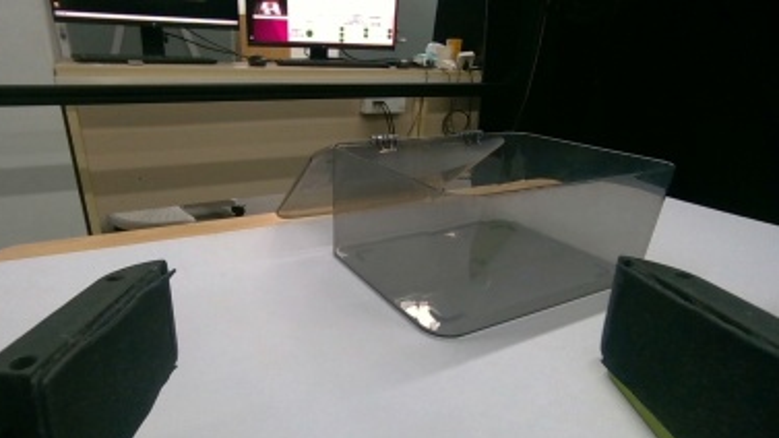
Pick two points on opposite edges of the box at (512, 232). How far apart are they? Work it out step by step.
Actual size ≈ 25.2 cm
Opposite edges: (335, 239), (651, 227)
Size in pixels = √((651 - 335)² + (239 - 227)²) = 316 px
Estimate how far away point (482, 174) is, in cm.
47.8
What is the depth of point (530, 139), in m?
0.46
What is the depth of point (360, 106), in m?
1.59
